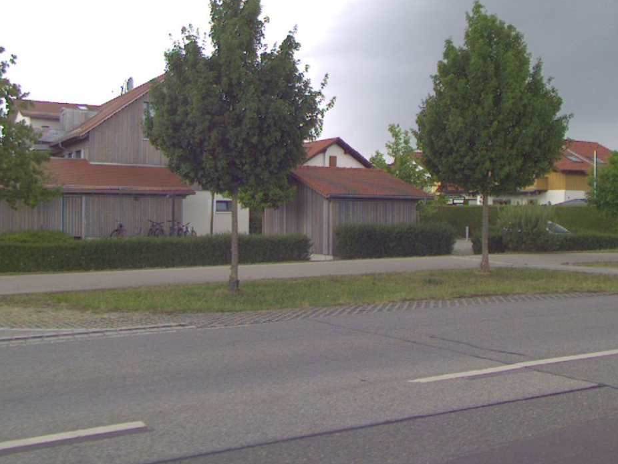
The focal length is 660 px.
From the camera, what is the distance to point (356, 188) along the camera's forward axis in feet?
79.2

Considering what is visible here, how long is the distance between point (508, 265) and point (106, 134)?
85.7 ft

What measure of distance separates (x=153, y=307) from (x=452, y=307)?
187 inches

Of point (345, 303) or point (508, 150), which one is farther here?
point (508, 150)

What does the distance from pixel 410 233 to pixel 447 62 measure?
25.8 feet

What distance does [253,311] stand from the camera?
963cm

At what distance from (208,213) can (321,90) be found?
28.7 meters

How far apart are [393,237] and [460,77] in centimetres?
754

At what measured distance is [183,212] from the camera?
40314mm

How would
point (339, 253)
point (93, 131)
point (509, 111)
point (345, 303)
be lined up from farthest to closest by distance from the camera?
point (93, 131) → point (339, 253) → point (509, 111) → point (345, 303)

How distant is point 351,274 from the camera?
16.4 meters

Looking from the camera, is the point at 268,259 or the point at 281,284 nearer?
the point at 281,284

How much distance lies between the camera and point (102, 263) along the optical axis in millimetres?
17756

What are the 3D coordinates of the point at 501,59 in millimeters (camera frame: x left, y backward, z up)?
(-4735, -16493, 4120)

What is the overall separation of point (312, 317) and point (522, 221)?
18.2m

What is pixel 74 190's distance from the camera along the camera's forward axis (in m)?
32.7

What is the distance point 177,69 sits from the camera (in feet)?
43.1

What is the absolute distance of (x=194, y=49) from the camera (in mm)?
12676

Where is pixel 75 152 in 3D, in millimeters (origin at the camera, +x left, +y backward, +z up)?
(13617, -37285, 4438)

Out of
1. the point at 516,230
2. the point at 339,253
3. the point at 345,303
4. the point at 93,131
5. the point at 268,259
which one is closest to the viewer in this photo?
the point at 345,303

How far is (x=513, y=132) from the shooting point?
16.4m

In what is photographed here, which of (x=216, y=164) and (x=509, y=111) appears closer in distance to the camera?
(x=216, y=164)

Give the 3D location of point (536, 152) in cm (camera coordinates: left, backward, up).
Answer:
(-562, -1673, 190)
